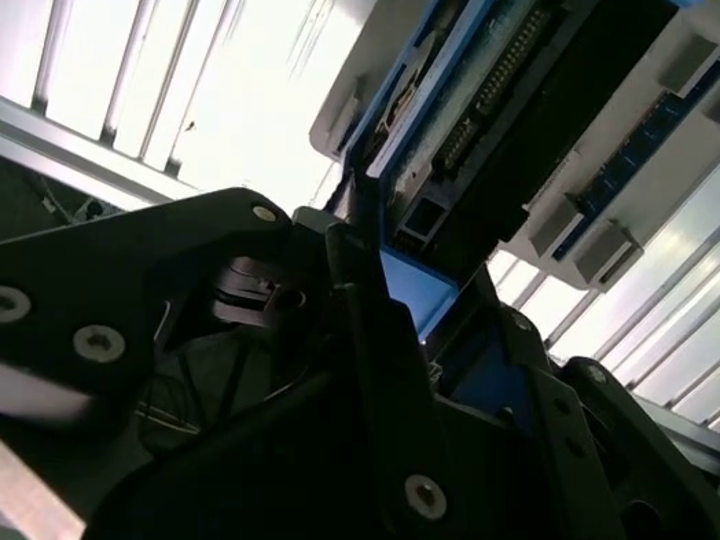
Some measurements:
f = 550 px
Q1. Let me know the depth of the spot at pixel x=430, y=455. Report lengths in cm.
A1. 6.9 centimeters

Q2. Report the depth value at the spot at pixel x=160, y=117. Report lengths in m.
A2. 0.315 meters

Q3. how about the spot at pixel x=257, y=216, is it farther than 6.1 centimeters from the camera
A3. yes

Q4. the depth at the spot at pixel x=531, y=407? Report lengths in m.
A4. 0.092 meters

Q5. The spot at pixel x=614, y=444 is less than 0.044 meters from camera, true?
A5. no

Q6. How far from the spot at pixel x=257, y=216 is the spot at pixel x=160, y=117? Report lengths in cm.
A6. 24.2 centimeters

